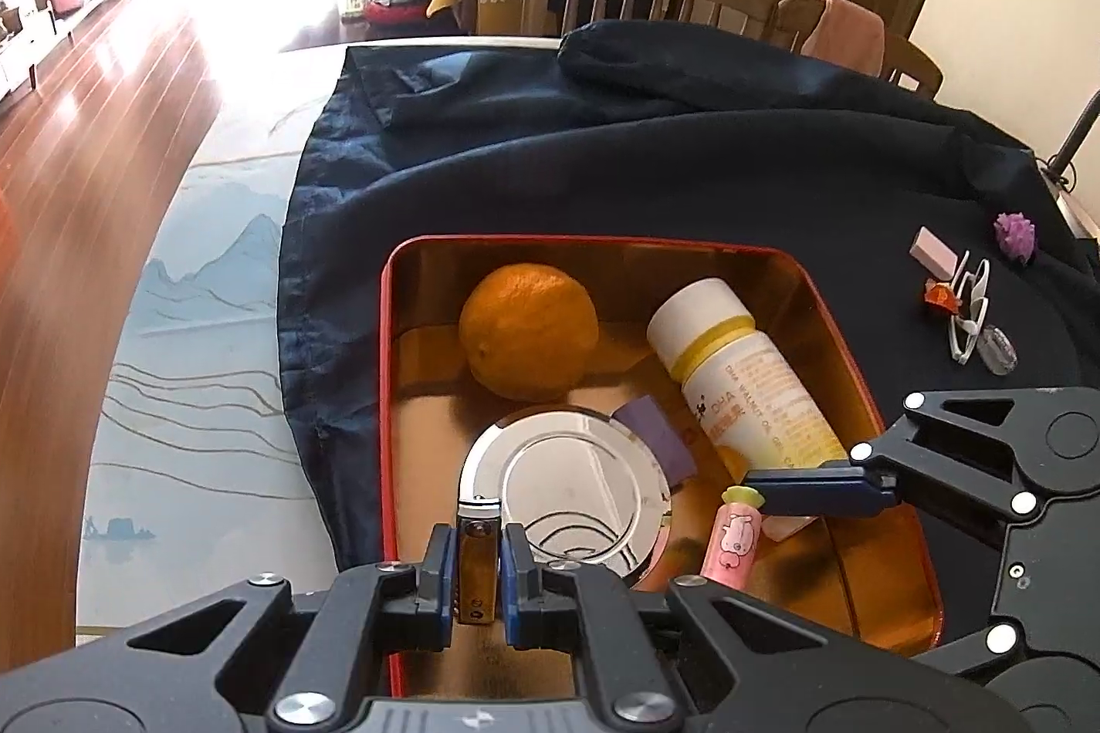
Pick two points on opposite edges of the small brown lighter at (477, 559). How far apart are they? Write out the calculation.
Physical size ≈ 3.2 cm
Endpoints: (477, 623), (478, 499)
Apparent size = √((478 - 477)² + (623 - 499)²) = 124 px
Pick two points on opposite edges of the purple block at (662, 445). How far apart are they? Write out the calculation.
Physical size ≈ 3.9 cm
Endpoints: (627, 402), (690, 478)
Apparent size = √((690 - 627)² + (478 - 402)²) = 99 px
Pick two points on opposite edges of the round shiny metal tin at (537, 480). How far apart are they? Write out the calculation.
Physical size ≈ 7.4 cm
Endpoints: (464, 466), (670, 507)
Apparent size = √((670 - 464)² + (507 - 466)²) = 210 px
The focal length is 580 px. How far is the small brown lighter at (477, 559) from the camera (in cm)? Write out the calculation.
Depth = focal length × physical size / apparent size = 580 × 3.2 / 124 = 15.0 cm
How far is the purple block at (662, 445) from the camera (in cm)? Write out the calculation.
Depth = focal length × physical size / apparent size = 580 × 3.9 / 99 = 22.8 cm
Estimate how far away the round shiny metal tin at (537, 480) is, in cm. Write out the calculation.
Depth = focal length × physical size / apparent size = 580 × 7.4 / 210 = 20.4 cm
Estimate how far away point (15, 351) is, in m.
1.143
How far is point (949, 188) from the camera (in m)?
0.390
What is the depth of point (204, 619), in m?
0.081
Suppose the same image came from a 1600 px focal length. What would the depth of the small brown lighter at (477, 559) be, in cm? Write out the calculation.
Depth = focal length × physical size / apparent size = 1600 × 3.2 / 124 = 41.3 cm
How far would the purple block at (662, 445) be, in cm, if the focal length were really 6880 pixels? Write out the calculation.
Depth = focal length × physical size / apparent size = 6880 × 3.9 / 99 = 271.0 cm
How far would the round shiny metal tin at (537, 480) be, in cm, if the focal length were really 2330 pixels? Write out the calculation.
Depth = focal length × physical size / apparent size = 2330 × 7.4 / 210 = 82.1 cm
